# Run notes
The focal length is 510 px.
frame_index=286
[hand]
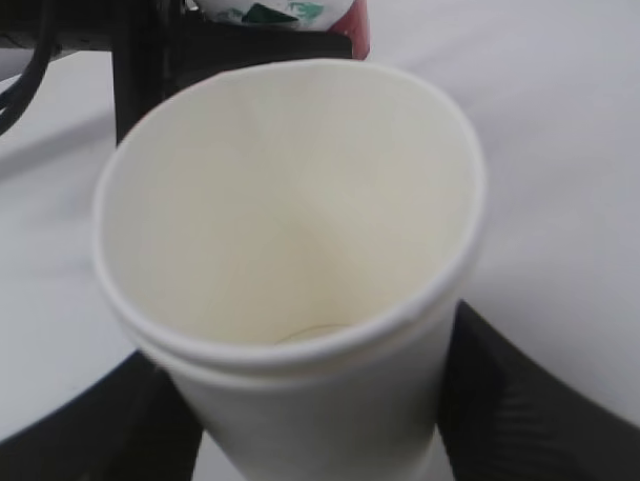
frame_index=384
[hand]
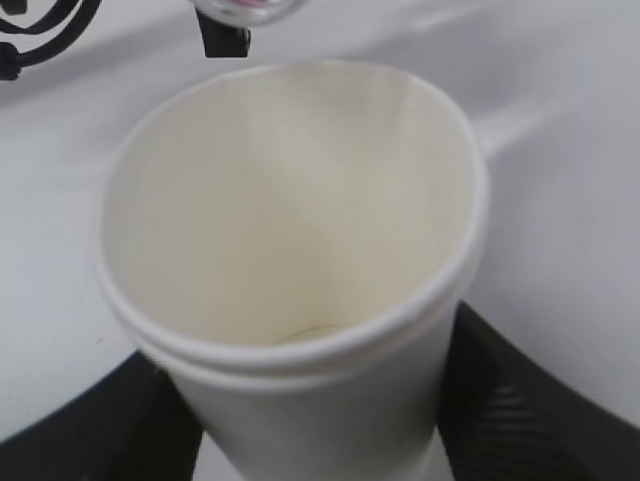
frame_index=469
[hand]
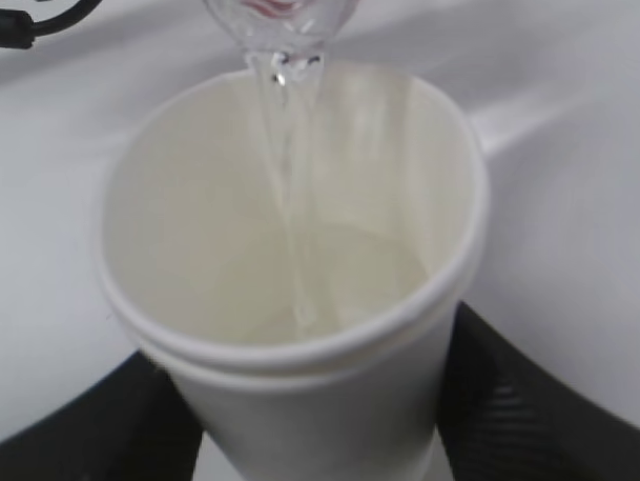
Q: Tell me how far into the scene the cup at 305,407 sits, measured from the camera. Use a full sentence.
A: Looking through the camera, the cup at 305,407 is about 7.9 cm away.
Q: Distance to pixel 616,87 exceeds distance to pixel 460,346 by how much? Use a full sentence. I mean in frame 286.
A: The depth offset of pixel 616,87 relative to pixel 460,346 is 17.7 cm.
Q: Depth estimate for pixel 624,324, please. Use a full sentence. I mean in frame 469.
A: From where the picture was taken, pixel 624,324 is about 15.3 cm away.
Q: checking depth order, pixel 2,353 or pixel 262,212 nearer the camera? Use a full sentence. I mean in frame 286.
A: Of pixel 2,353 and pixel 262,212, the one in front from the camera's view is pixel 262,212.
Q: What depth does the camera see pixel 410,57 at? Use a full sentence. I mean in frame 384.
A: Pixel 410,57 sits 30.6 cm from the camera.
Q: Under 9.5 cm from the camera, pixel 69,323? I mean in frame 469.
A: no
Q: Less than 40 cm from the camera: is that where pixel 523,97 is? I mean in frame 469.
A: yes
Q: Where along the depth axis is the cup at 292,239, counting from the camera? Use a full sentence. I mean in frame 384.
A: The cup at 292,239 has a depth from the camera of 14.0 cm.
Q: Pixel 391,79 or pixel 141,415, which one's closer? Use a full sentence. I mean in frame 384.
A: Of pixel 141,415 and pixel 391,79, nearest the camera position is pixel 141,415.
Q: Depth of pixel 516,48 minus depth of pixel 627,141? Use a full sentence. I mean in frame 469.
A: The extra depth of pixel 516,48 over pixel 627,141 is 6.3 cm.
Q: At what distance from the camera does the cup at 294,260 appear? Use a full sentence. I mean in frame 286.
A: The distance from the camera to the cup at 294,260 is 14.3 cm.
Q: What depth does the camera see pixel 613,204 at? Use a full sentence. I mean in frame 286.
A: Along the camera's viewing axis, pixel 613,204 is 20.7 cm out.
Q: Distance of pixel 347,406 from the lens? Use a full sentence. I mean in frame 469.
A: Along the camera's viewing axis, pixel 347,406 is 8.2 cm out.
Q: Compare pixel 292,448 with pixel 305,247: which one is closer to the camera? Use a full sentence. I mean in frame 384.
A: Of pixel 292,448 and pixel 305,247, nearest the camera position is pixel 292,448.
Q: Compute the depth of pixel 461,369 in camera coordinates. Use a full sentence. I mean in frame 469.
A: From the lens, pixel 461,369 is about 9.7 cm away.
